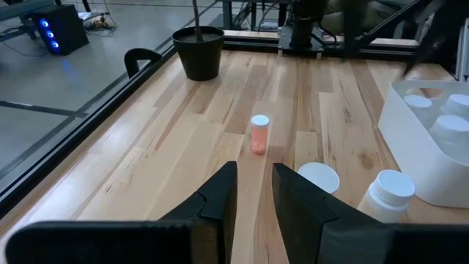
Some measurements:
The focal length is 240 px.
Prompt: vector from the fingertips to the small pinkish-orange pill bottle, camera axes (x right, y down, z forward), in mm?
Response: [24, -39, 237]

